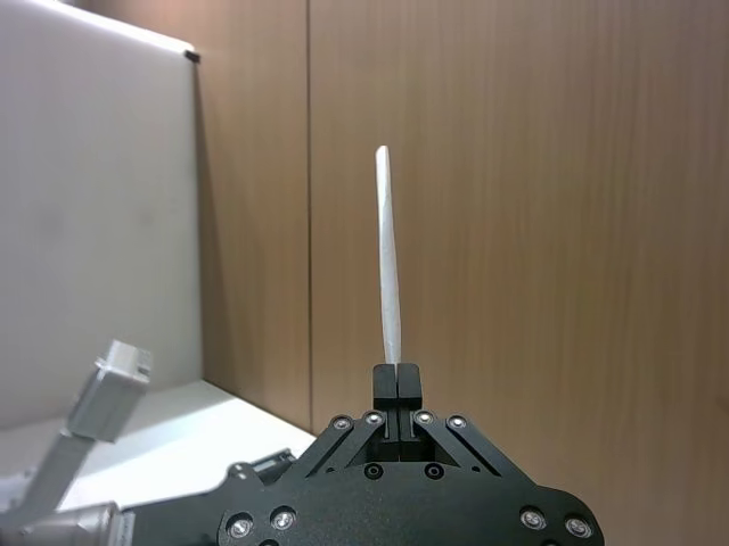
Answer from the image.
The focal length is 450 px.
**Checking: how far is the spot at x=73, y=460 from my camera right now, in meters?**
roughly 0.241 meters

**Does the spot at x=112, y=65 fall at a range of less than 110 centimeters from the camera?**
yes

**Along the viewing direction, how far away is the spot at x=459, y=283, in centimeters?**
roughly 50.8 centimeters

